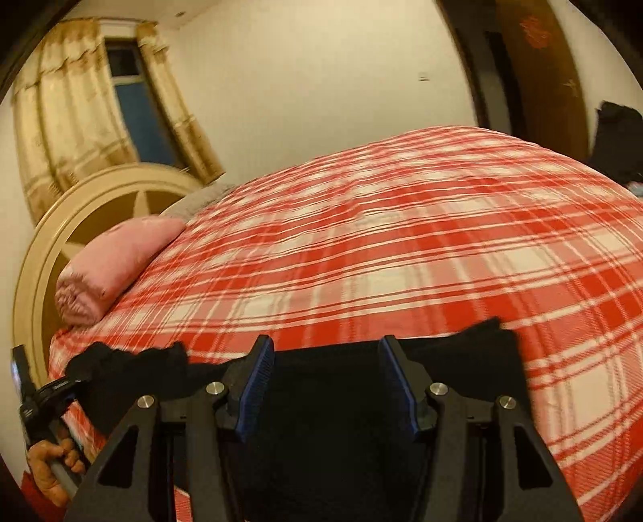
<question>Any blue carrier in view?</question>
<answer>no</answer>
<question>Please tell me the depth of the folded pink blanket as seen from the camera. Round it. Spell it out.</question>
<answer>fifty-seven centimetres</answer>
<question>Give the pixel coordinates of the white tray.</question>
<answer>not found</answer>
